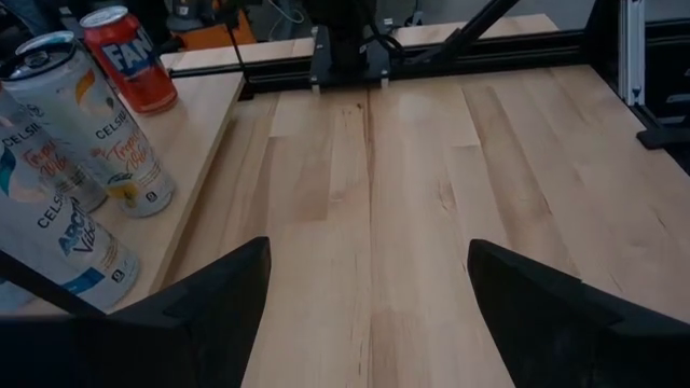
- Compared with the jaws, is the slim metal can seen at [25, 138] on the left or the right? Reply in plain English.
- To center on the slim metal can seen at [25, 138], the arm must translate left.
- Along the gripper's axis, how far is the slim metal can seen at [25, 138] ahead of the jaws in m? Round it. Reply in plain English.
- The fingertips would draw even with the slim metal can seen at [25, 138] after a forward move of 0.20 m.
